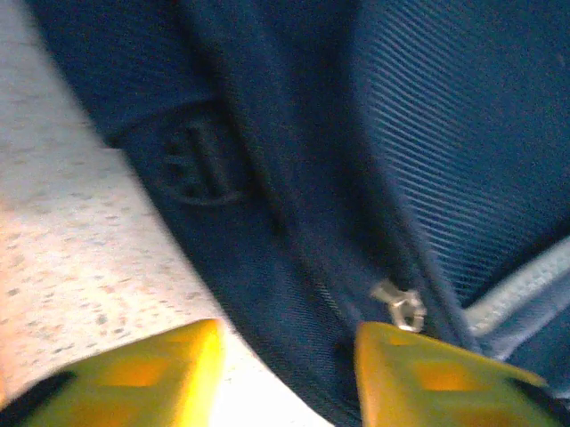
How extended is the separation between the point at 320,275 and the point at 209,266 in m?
0.039

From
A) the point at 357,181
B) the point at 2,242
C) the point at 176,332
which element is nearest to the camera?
the point at 176,332

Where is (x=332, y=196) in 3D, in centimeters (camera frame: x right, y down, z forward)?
(1.5, -0.5, 11.0)

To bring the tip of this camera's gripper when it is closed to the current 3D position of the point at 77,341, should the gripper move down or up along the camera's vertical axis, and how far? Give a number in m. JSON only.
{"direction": "down", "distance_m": 0.026}

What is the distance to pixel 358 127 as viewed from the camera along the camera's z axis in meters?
0.099

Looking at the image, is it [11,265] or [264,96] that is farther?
[11,265]

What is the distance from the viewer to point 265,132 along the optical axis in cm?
10.9

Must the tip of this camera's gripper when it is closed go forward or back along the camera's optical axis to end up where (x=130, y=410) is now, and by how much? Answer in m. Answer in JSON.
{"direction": "back", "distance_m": 0.034}

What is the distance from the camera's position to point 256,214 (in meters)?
0.124

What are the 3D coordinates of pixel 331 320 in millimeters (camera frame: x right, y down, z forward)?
(17, 39, 127)

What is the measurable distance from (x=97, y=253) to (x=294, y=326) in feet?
0.337

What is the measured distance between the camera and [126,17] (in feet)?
0.357

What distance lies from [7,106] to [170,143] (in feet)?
0.312

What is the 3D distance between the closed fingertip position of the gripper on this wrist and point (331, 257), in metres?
0.033

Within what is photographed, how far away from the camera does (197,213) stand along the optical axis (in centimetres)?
12.1

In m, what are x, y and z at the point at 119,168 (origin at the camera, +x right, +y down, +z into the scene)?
(-0.080, -0.022, 0.167)

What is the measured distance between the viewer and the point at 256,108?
10.8 cm

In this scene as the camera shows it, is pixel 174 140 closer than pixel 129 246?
Yes

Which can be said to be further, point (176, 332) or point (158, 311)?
point (158, 311)

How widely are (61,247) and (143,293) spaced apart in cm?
4.3

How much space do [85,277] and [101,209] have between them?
0.109 ft

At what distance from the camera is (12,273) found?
0.505 feet

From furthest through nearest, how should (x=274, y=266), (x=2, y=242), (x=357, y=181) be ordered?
1. (x=2, y=242)
2. (x=274, y=266)
3. (x=357, y=181)

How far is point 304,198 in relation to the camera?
0.112 metres

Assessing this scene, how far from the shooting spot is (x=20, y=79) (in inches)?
6.07

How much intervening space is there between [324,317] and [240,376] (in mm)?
87

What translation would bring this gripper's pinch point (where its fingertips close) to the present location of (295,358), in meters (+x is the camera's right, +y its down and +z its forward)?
(0.003, 0.020, 0.035)
